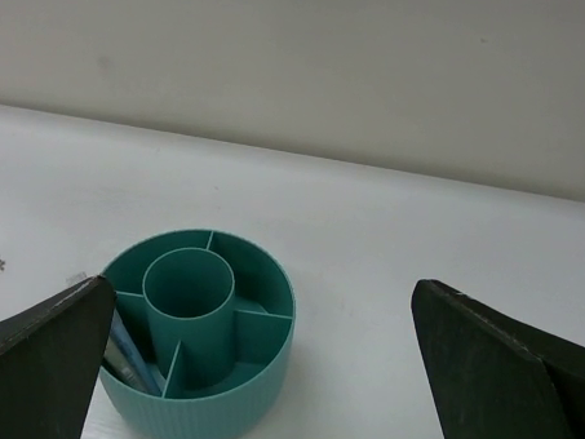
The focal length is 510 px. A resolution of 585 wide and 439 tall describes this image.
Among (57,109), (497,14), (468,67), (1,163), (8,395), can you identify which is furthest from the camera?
(57,109)

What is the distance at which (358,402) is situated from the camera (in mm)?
413

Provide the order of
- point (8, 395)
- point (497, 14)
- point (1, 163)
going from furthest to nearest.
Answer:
point (1, 163) > point (497, 14) > point (8, 395)

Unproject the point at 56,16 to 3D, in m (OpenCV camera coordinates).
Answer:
(-0.278, -0.239, 0.577)

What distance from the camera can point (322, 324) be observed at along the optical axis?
1.523 ft

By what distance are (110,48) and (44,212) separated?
21.2 centimetres

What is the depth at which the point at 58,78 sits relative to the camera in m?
0.64

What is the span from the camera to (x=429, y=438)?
1.305ft

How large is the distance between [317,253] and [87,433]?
0.27 m

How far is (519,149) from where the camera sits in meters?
0.59

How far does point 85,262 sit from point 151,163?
166mm

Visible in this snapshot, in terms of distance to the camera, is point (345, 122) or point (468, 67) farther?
point (345, 122)

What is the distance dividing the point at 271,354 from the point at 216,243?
9.9 cm

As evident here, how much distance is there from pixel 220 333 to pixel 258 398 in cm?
5.1

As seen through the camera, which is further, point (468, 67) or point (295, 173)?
point (295, 173)

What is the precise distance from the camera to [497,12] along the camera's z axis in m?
0.50

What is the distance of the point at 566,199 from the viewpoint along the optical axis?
0.62 metres

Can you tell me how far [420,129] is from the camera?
23.57 inches

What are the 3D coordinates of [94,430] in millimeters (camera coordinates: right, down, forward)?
(-150, 161, 376)

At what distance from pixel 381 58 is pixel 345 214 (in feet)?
0.56

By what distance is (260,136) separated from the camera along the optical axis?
2.116ft

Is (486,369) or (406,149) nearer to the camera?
(486,369)

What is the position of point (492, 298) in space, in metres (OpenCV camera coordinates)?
(0.193, 0.077, 0.503)
